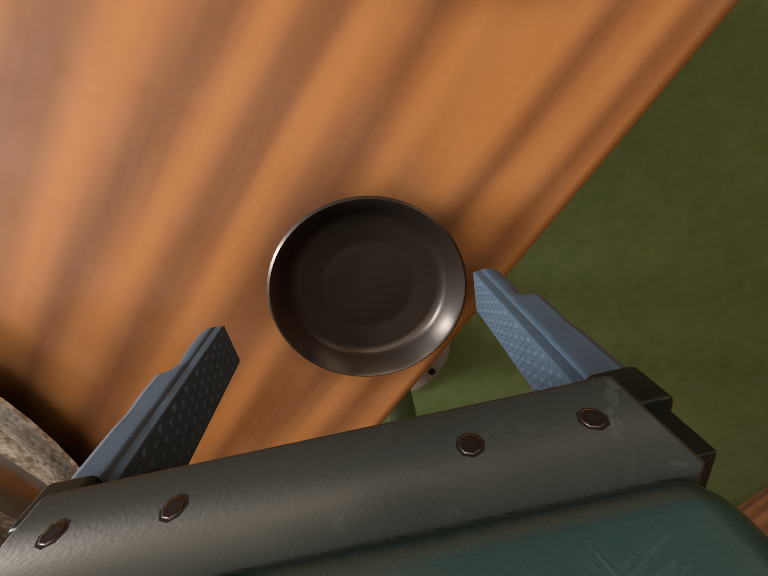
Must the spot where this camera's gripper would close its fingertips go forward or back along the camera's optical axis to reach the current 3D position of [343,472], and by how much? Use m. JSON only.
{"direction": "back", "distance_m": 0.096}

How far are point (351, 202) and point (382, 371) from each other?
0.099m

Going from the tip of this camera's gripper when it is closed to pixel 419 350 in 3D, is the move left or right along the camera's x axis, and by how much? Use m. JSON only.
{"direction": "right", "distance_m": 0.035}

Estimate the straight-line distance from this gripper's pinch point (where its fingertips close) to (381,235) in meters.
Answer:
0.050

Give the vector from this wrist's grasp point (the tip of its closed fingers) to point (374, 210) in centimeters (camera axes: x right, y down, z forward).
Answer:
(0.9, -5.2, 1.6)

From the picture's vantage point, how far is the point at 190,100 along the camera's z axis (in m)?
0.152

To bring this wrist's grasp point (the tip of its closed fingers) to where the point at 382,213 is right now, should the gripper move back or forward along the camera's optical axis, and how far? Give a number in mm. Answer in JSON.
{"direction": "forward", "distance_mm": 18}

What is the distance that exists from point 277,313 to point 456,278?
9.6 centimetres

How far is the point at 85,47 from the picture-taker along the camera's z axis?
0.141 m

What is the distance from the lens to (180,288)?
189 millimetres

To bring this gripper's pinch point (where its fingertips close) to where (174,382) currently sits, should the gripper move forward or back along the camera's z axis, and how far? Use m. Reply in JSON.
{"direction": "back", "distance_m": 0.038}

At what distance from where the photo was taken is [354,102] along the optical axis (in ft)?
0.519

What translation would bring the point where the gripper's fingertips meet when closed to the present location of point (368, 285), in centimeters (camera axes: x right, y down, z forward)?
(0.5, -1.5, 3.8)

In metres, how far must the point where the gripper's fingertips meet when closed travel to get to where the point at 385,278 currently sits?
0.044

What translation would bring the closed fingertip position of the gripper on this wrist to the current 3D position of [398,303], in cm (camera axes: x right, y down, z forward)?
(2.2, -0.4, 4.5)

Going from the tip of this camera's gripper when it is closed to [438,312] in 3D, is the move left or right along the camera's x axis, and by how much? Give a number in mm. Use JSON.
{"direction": "right", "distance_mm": 45}

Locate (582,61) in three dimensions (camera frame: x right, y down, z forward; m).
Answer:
(0.094, -0.107, 0.159)

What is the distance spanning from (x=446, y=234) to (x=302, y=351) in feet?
0.328

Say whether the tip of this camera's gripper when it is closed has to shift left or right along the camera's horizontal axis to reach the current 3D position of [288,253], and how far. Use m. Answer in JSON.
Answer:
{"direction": "left", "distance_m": 0.034}

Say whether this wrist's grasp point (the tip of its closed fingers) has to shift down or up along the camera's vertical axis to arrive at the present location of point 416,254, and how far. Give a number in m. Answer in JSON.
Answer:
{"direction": "up", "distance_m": 0.031}
